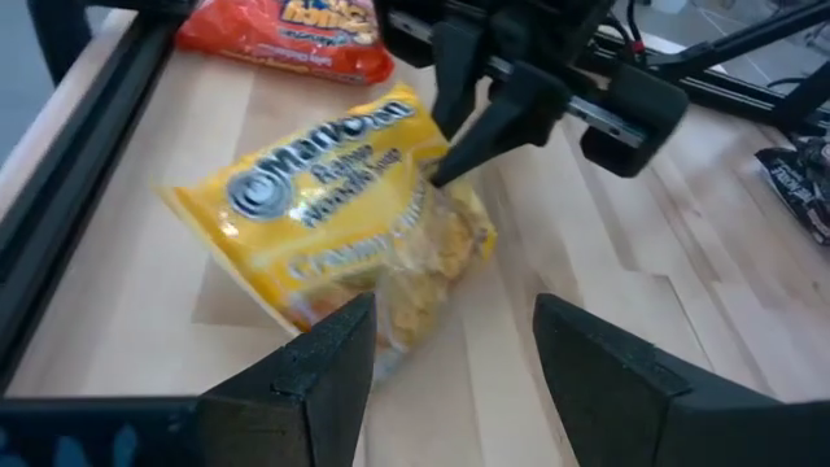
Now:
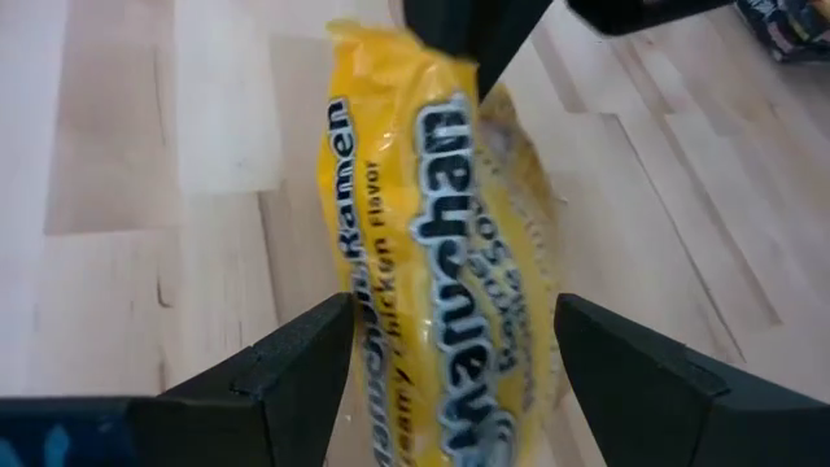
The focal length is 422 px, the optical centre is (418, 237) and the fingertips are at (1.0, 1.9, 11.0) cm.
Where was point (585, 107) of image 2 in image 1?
[639, 266]
